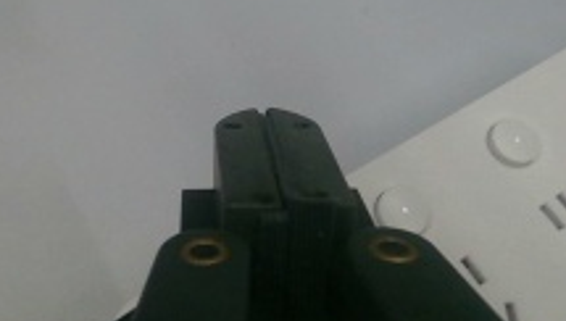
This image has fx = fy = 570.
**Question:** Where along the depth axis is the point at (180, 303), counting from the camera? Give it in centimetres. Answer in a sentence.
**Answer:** The photo places the point at (180, 303) at a depth of 6.2 cm.

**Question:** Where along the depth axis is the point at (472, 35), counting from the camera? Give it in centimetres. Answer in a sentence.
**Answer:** The photo places the point at (472, 35) at a depth of 24.2 cm.

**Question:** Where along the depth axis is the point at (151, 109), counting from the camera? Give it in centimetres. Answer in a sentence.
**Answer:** The photo places the point at (151, 109) at a depth of 20.5 cm.

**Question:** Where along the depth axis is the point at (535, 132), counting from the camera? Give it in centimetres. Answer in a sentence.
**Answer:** The photo places the point at (535, 132) at a depth of 18.5 cm.

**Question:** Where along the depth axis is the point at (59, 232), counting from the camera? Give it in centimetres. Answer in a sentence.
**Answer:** The photo places the point at (59, 232) at a depth of 18.0 cm.

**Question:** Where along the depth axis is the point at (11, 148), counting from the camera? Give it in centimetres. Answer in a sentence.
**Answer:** The photo places the point at (11, 148) at a depth of 18.9 cm.

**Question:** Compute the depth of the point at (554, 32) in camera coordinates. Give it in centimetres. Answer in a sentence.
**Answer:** The distance between the lens and the point at (554, 32) is 24.9 cm.

